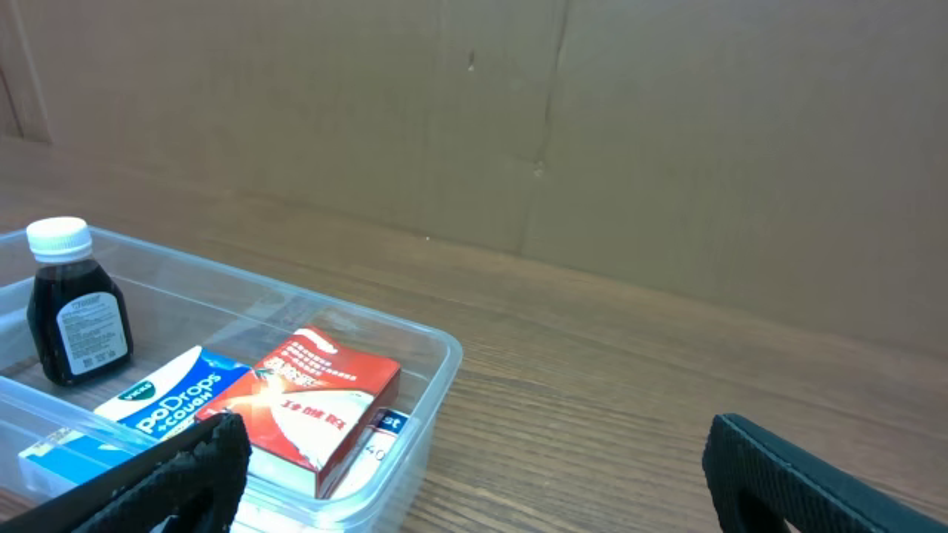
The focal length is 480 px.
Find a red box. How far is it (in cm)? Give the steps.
Pixel: (317, 390)
Edges: (253, 367), (361, 443)
Size in the image = sqrt((361 - 253)**2 + (443 - 367)**2) = 132 px
Real size ~ 7.2 cm
Distance = focal length * real size / size in the image = 480 * 7.2 / 132 = 26.2 cm
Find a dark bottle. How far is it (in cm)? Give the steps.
Pixel: (77, 317)
Edges: (48, 219), (95, 375)
Size in the image = sqrt((95 - 48)**2 + (375 - 219)**2) = 163 px
Real size ~ 11.1 cm
Distance = focal length * real size / size in the image = 480 * 11.1 / 163 = 32.7 cm
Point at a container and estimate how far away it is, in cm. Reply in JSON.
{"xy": [199, 302], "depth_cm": 33.8}
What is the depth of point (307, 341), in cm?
29.0
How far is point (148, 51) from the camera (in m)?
0.687
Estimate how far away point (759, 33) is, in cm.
48.1
